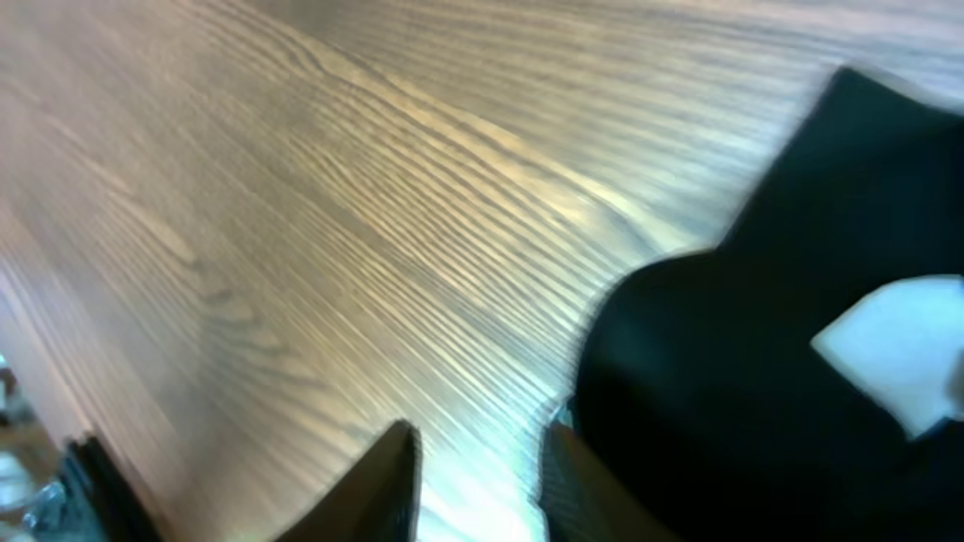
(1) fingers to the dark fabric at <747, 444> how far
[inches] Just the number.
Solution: 4.6
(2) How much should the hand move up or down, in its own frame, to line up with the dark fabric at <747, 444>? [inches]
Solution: down by 2.0
